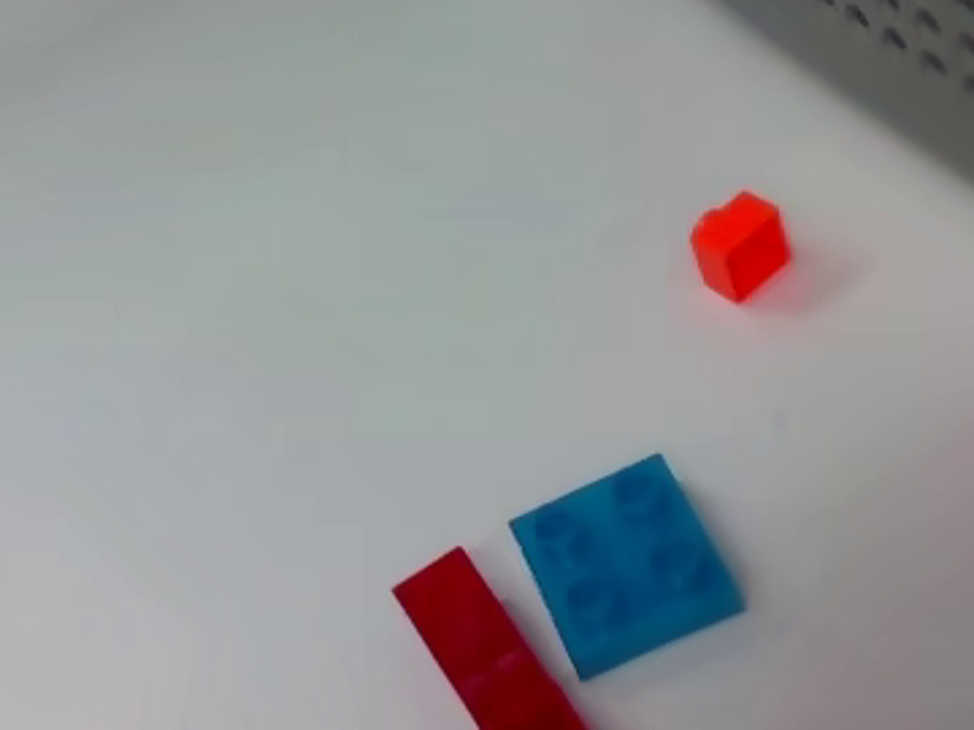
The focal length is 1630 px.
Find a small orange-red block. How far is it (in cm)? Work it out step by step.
Location: (742, 244)
Endpoints: (703, 277), (779, 212)
Size in pixels = sqrt((779 - 703)^2 + (277 - 212)^2) = 100 px
Actual size: about 2.0 cm
Distance from the camera = focal length * actual size / size in pixels = 1630 * 2.0 / 100 = 32.6 cm
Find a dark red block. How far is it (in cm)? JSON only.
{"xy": [501, 679], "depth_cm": 28.9}
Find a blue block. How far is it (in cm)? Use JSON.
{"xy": [623, 563], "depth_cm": 29.5}
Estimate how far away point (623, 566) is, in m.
0.294
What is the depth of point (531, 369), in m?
0.343
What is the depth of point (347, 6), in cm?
45.0
